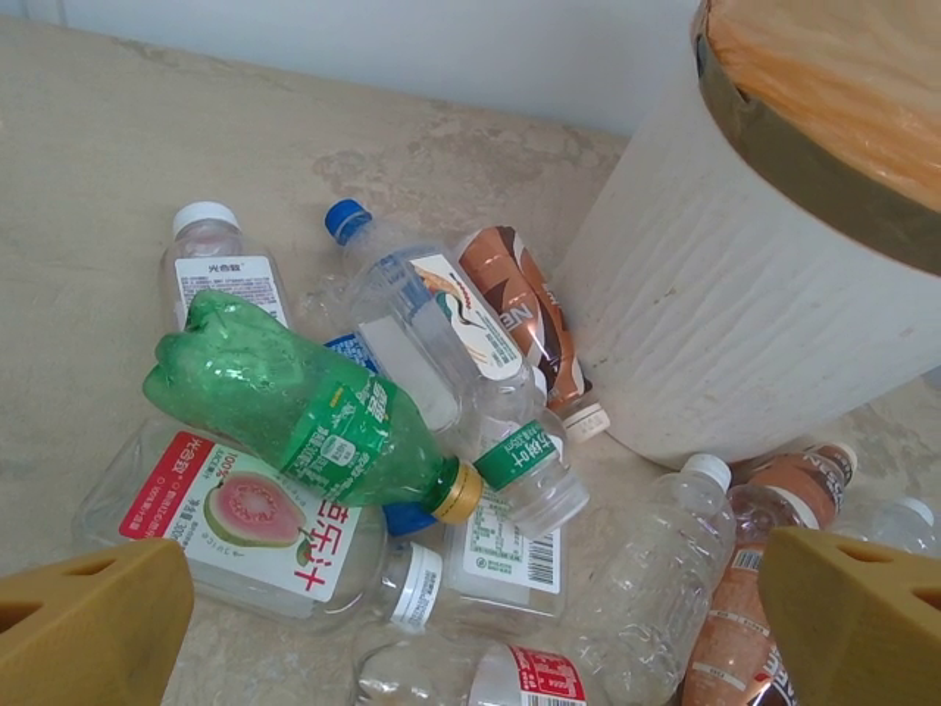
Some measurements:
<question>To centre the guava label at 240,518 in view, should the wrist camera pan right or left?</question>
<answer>Left</answer>
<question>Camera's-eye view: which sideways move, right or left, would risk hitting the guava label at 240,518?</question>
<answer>Left</answer>
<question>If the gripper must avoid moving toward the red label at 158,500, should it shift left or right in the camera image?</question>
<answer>Right</answer>
